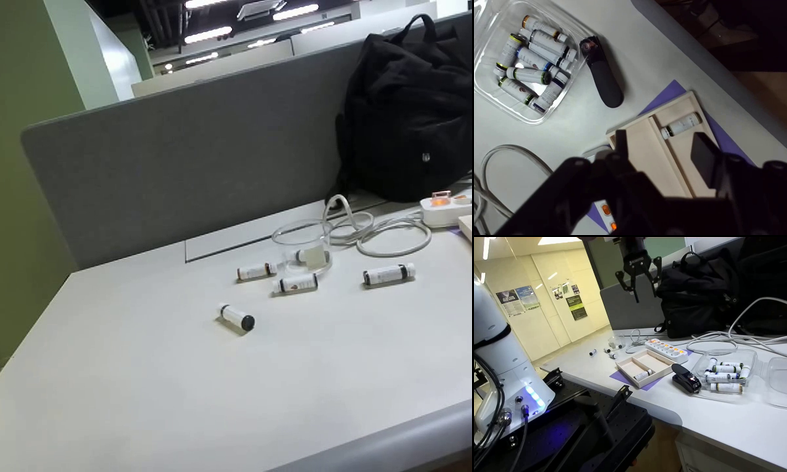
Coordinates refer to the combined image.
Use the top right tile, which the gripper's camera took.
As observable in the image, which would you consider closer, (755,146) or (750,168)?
(750,168)

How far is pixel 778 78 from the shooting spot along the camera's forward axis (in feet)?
3.954

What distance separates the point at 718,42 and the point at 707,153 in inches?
45.57

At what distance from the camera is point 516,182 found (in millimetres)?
492

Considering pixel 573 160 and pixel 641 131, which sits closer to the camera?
pixel 573 160

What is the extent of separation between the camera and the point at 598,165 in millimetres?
125

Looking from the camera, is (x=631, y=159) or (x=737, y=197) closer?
(x=737, y=197)

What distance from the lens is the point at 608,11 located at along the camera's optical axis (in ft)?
1.421

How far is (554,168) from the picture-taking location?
0.490 m

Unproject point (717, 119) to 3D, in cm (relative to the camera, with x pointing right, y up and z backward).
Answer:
(17.1, -0.5, -48.4)

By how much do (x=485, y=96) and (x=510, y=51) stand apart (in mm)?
91

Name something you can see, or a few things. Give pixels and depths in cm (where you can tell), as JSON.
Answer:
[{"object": "clear box", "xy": [515, 114]}, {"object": "wooden tray", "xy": [661, 156], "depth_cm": 49.2}, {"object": "stapler", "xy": [605, 78], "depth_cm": 40.3}]

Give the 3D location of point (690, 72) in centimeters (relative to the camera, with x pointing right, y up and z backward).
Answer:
(11.3, 8.6, -46.2)

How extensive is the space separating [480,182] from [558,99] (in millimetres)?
253

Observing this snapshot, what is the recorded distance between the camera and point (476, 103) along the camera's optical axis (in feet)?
1.484

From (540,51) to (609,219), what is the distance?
13.96 inches

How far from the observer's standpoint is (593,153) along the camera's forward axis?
47.1 centimetres

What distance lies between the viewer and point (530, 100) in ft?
1.441
